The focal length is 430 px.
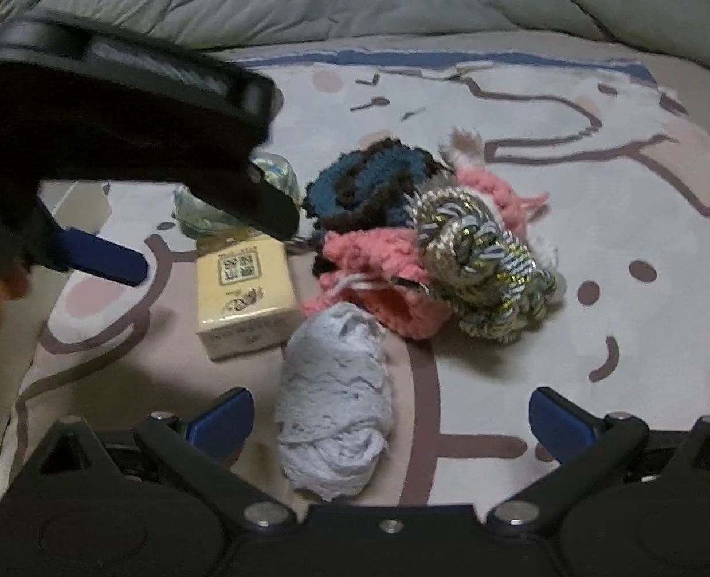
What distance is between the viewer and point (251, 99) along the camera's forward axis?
102 millimetres

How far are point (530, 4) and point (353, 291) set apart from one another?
56.8cm

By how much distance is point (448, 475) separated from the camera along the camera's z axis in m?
0.17

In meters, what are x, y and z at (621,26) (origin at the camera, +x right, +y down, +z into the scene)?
(0.403, -0.413, 0.475)

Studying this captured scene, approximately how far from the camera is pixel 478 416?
18.1cm

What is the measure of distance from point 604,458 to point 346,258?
161mm

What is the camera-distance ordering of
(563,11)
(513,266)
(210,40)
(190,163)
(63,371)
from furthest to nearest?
1. (210,40)
2. (563,11)
3. (63,371)
4. (513,266)
5. (190,163)

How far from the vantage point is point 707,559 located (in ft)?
0.11

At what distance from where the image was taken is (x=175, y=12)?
1.756 feet

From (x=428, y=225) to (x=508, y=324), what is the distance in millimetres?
52

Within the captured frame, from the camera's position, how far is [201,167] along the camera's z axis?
11.6 centimetres

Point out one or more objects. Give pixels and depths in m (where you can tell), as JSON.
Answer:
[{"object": "knotted gold-white rope", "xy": [478, 255]}, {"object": "white lace roll", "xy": [337, 404]}, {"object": "yellow tissue pack", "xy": [246, 295], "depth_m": 0.210}]

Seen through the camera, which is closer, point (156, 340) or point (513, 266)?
point (513, 266)

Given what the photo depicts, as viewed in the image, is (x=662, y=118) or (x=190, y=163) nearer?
(x=190, y=163)

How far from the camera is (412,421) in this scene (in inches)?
7.19

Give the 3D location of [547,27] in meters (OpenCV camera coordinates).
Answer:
(0.283, -0.400, 0.513)

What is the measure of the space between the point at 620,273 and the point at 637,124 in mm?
198

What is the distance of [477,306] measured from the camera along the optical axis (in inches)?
6.98
